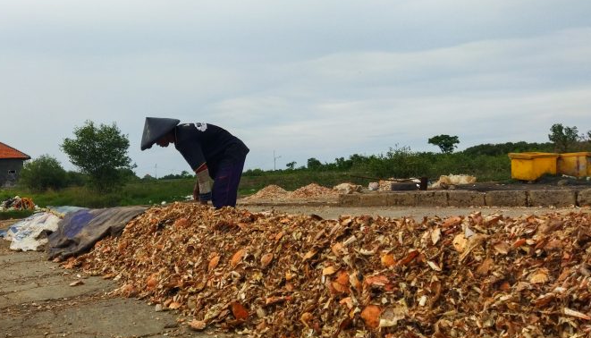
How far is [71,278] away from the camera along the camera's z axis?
236 inches

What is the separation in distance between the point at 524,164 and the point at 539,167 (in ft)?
1.13

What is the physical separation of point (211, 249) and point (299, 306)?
1.54m

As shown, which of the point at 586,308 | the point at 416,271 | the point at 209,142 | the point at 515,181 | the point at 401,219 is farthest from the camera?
the point at 515,181

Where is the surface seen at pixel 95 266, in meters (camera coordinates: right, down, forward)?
(-2.11, 1.02, 6.40)

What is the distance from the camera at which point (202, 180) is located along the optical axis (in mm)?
6193

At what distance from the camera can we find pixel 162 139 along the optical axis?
6.04m

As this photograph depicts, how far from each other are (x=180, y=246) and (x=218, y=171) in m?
1.17

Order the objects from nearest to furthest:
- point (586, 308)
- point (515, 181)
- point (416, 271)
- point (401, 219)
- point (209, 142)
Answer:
point (586, 308)
point (416, 271)
point (401, 219)
point (209, 142)
point (515, 181)

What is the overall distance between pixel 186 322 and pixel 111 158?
2563 cm

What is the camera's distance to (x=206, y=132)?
637 cm

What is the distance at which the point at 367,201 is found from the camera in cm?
1188

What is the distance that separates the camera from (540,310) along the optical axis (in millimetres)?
2951

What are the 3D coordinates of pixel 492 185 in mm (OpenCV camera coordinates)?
(4506, 379, 13968)

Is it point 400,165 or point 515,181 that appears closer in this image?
point 515,181

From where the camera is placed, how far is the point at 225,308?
160 inches

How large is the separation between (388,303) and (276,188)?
1746cm

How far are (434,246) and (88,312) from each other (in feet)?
8.61

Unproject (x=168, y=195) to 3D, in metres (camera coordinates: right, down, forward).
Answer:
(-5.11, 1.06, 24.44)

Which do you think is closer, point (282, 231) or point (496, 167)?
point (282, 231)

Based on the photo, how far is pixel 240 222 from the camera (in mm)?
5485

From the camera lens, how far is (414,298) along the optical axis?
3.41 meters

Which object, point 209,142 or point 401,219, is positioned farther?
point 209,142
